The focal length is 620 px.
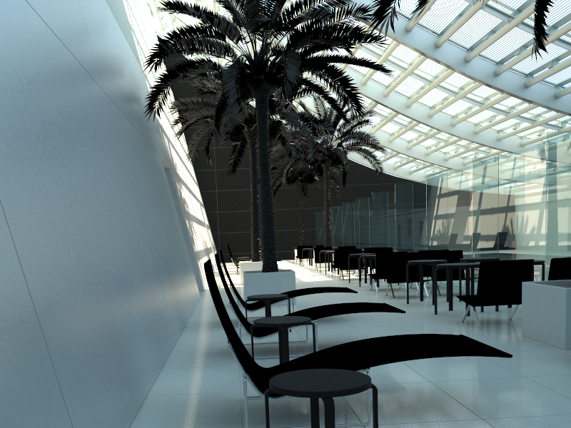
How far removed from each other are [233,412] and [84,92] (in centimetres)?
378

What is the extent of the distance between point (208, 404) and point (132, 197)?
3.68 m

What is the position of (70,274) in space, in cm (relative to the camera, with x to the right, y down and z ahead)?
(-137, 38, 390)

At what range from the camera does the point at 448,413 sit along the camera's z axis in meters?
4.31

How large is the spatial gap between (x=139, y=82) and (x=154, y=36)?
65.3 ft

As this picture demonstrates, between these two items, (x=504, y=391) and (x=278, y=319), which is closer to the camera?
(x=504, y=391)

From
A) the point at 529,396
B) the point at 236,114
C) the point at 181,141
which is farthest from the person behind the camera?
the point at 181,141

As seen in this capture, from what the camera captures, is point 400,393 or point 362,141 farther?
point 362,141

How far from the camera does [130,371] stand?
4743 millimetres

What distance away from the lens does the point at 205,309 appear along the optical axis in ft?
38.7

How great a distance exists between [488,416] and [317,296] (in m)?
9.33

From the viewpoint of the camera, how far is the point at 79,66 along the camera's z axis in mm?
6721

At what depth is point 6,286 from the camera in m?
2.78

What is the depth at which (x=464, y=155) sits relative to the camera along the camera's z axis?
103ft

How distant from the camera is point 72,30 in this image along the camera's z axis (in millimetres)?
6966

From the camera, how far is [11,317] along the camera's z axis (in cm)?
272

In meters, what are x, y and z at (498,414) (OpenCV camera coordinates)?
(1.50, 1.39, 4.26)

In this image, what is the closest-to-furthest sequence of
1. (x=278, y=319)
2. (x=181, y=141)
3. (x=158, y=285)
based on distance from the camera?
(x=278, y=319) < (x=158, y=285) < (x=181, y=141)

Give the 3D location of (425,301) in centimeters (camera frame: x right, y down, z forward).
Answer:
(262, 163, 1167)

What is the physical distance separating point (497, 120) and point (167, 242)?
16336mm

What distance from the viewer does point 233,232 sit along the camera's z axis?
37072mm

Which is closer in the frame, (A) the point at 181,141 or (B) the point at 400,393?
(B) the point at 400,393

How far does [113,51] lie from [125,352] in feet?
23.3
